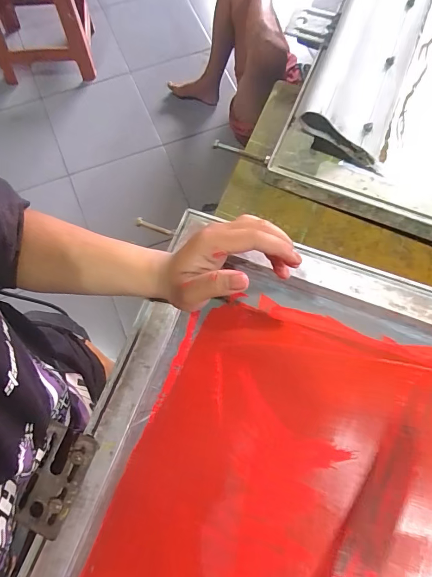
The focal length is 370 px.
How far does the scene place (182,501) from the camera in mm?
324

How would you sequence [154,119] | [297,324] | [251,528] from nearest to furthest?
[251,528]
[297,324]
[154,119]

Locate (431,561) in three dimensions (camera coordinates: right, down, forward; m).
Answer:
(0.168, 0.215, 0.309)

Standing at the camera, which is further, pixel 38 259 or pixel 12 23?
pixel 12 23

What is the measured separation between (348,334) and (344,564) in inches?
7.38

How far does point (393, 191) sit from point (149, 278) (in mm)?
276

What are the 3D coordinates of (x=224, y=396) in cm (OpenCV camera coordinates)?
(0.7, 10.2, 35.1)

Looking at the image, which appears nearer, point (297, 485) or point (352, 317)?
point (297, 485)

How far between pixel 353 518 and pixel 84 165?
1.56 m

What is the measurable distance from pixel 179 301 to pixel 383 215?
0.25 metres

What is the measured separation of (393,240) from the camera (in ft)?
1.39

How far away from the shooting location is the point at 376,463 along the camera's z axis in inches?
13.11

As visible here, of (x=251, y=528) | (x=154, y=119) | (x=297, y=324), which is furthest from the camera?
(x=154, y=119)

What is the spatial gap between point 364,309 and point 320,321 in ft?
0.14

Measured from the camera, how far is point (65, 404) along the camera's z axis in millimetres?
327

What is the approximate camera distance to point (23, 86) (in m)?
1.50

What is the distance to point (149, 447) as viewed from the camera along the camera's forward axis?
13.28 inches

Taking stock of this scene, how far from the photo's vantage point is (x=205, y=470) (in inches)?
13.05

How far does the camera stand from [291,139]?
42.3 centimetres

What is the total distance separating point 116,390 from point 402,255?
0.33 metres

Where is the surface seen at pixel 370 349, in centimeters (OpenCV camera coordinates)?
(14.6, 5.8, 36.9)

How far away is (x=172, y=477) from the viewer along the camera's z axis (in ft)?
1.08

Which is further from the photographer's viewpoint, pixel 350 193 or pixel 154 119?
pixel 154 119
